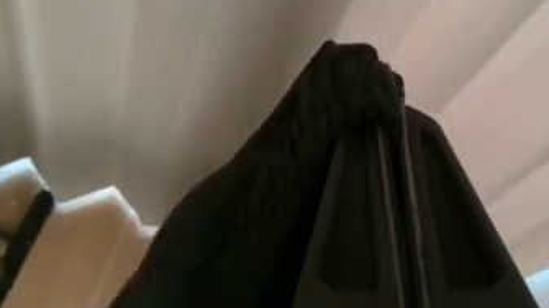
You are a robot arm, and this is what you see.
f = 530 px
[INFO] camera range to the point at (138, 84): 0.97 m.
[INFO] the point at (28, 285) depth (from camera): 1.20 m.
[INFO] est. distance the point at (138, 213) to the point at (18, 220): 0.25 m.
[INFO] distance camera to the point at (138, 213): 1.34 m.
[INFO] the point at (164, 33) range from camera: 0.80 m.
[INFO] depth of the point at (212, 122): 0.94 m.
[INFO] the point at (84, 272) range from camera: 1.25 m.
